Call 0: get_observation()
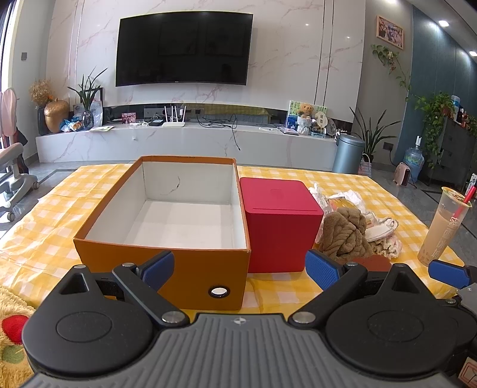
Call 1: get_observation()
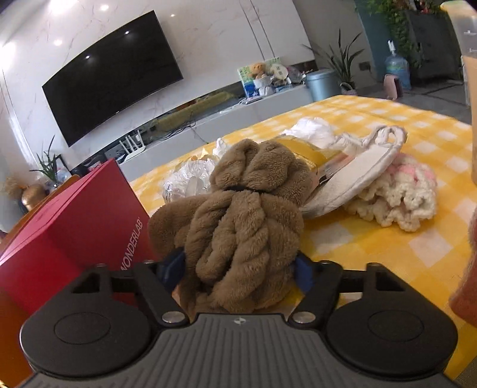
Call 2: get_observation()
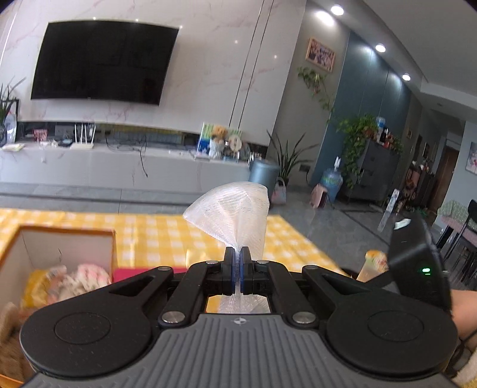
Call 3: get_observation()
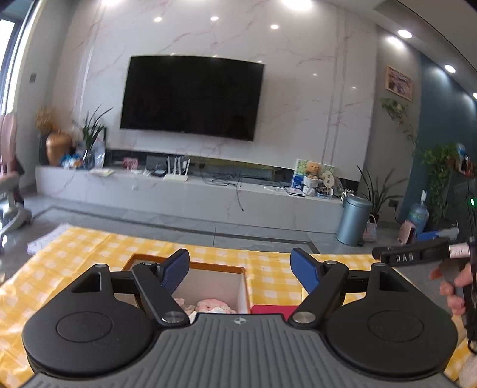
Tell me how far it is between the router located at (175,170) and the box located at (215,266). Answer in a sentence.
A string stretched from the router located at (175,170) to the box located at (215,266) would measure 1.528 meters.
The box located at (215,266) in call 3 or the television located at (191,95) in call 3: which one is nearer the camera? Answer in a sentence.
From the camera's viewpoint, the closer of the box located at (215,266) in call 3 and the television located at (191,95) in call 3 is the box.
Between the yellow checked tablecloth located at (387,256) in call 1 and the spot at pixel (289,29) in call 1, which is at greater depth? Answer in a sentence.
From the camera's viewpoint, the farther of the yellow checked tablecloth located at (387,256) in call 1 and the spot at pixel (289,29) in call 1 is the spot at pixel (289,29) in call 1.
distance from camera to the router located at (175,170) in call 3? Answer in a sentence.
The router located at (175,170) in call 3 sits 1.772 meters from the camera.
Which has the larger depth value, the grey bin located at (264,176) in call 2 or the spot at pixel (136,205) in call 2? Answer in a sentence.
As for the grey bin located at (264,176) in call 2 and the spot at pixel (136,205) in call 2, the farther away is the grey bin located at (264,176) in call 2.
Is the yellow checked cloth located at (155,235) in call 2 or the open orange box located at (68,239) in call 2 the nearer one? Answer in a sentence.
Of the yellow checked cloth located at (155,235) in call 2 and the open orange box located at (68,239) in call 2, the lower depth value goes to the open orange box.
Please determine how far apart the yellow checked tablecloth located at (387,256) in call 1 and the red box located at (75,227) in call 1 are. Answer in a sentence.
A straight line from the yellow checked tablecloth located at (387,256) in call 1 to the red box located at (75,227) in call 1 would be 0.188 meters long.
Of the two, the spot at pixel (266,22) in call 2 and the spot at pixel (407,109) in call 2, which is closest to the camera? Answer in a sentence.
Checking the spot at pixel (266,22) in call 2 against the spot at pixel (407,109) in call 2, the one with less depth is the spot at pixel (266,22) in call 2.
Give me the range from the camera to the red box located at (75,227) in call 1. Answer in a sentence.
Looking through the camera, the red box located at (75,227) in call 1 is about 0.092 meters away.
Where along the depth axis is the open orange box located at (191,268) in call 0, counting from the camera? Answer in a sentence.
The z-distance from the camera to the open orange box located at (191,268) in call 0 is 0.223 meters.
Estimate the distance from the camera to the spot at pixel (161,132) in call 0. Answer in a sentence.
Seen from the camera, the spot at pixel (161,132) in call 0 lies at a depth of 1.626 meters.
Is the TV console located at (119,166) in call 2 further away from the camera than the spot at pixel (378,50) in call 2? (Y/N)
N.
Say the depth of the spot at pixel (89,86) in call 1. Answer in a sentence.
The camera is separated from the spot at pixel (89,86) in call 1 by 1.255 meters.
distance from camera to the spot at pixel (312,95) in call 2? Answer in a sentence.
Measured from the camera, the spot at pixel (312,95) in call 2 is 2.093 meters away.
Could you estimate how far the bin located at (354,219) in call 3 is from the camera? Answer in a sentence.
Relative to the camera, the bin located at (354,219) in call 3 sits at a depth of 1.574 meters.
